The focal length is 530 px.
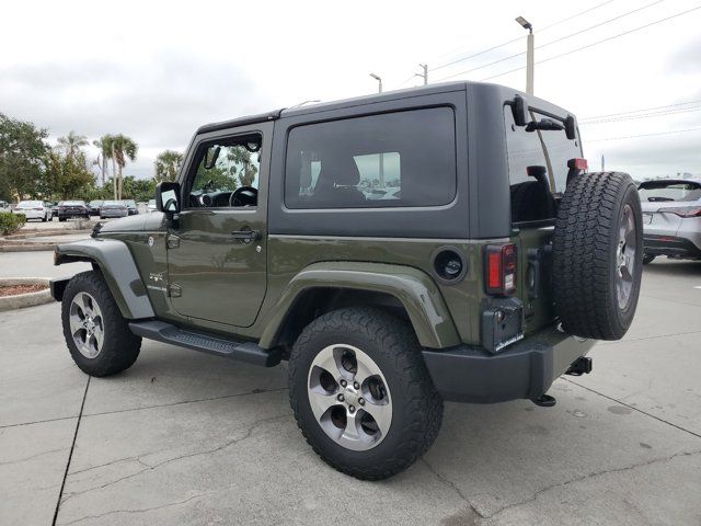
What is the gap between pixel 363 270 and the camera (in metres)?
2.61

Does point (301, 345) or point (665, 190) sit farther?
point (665, 190)

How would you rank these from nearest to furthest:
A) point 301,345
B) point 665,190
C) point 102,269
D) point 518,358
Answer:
point 518,358 < point 301,345 < point 102,269 < point 665,190

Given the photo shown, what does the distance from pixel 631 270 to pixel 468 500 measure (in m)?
1.62

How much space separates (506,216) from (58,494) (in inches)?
100

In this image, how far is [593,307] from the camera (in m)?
2.53

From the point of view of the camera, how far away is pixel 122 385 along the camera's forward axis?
410 centimetres

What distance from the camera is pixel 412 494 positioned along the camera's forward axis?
2.58 meters

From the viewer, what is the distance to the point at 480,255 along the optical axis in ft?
7.68

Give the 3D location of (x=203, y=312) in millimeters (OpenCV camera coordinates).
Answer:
(-993, 336, 3547)

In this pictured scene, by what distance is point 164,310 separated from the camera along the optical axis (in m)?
3.83

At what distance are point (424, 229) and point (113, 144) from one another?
6730 centimetres

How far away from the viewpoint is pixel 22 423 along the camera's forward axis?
339 centimetres

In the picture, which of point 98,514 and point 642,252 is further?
point 642,252

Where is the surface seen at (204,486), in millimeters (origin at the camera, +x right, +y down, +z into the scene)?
(-739, 1127, 2660)

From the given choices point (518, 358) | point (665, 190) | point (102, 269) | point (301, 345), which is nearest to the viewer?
point (518, 358)

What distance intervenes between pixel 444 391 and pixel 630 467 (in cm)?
125

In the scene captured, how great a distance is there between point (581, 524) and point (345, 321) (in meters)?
1.39

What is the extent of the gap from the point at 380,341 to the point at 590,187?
128cm

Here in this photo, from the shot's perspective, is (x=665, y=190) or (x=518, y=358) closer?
(x=518, y=358)

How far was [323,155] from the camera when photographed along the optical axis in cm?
296

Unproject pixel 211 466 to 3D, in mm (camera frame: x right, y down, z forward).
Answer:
(-753, 1104, 2857)

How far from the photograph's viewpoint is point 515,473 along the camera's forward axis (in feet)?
9.09
